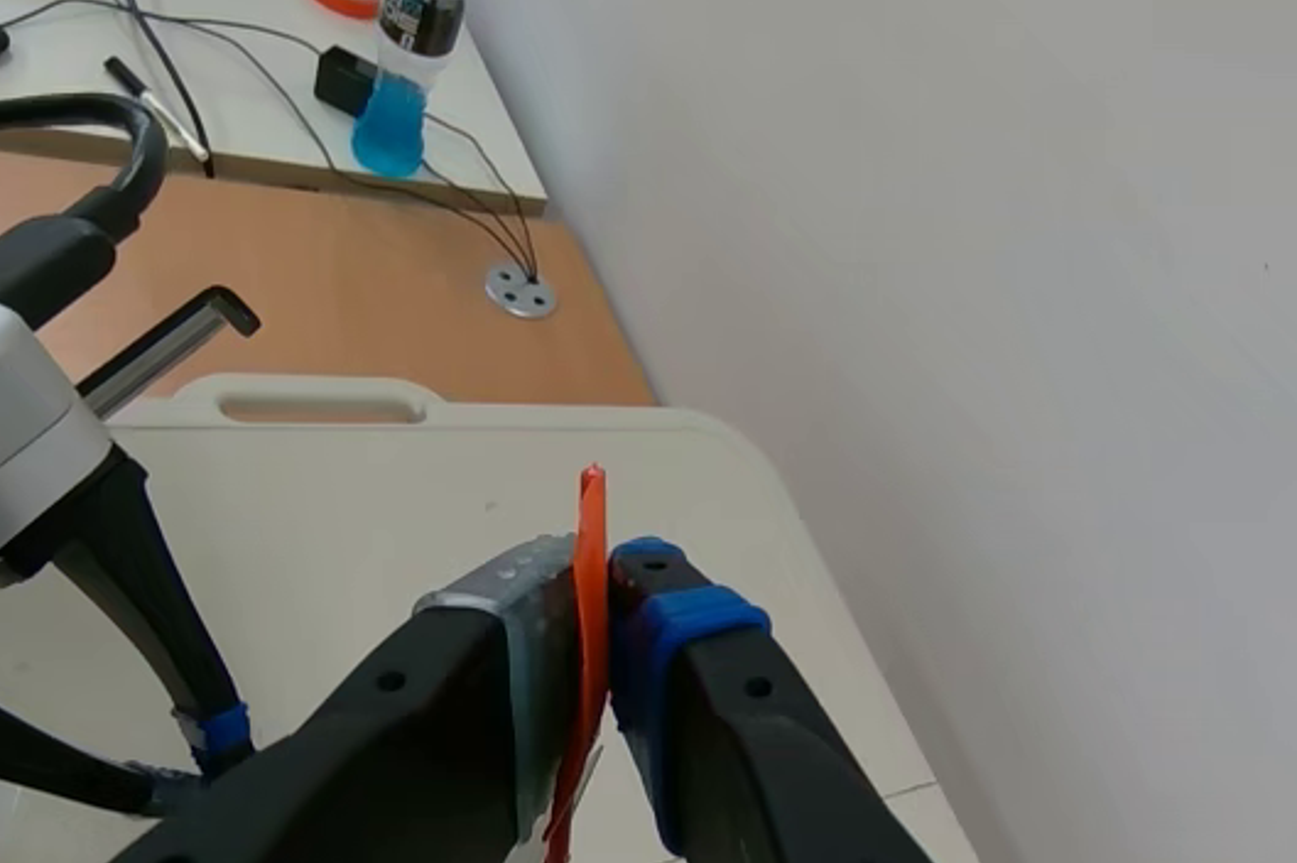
A puck slides from the blue solution at (x=391, y=148) horizontally toward the left border of the image. Will it go over the image's central vertical line?

No.

A gripper starting at the camera moves straight at a fixed speed. Which of the handle at (x=209, y=400) or the blue solution at (x=391, y=148) takes less time to reach?

The handle.

The handle at (x=209, y=400) would end up on which side, right or left, if the picture were turned through 180°?

Right.

